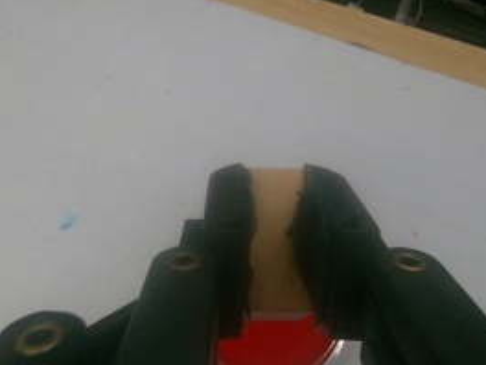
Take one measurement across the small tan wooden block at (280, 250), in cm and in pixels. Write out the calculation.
Actual size ≈ 3.5 cm
Edges: (280, 168), (280, 317)
Size in the image = 317 − 168 = 149 px
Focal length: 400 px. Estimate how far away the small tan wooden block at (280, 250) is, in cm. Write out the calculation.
Depth = focal length × actual size / size in the image = 400 × 3.5 / 149 = 9.4 cm
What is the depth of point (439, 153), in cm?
27.7
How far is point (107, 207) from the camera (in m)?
0.245
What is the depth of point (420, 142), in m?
0.284
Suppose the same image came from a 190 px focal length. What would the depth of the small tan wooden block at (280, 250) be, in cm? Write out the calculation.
Depth = focal length × actual size / size in the image = 190 × 3.5 / 149 = 4.5 cm
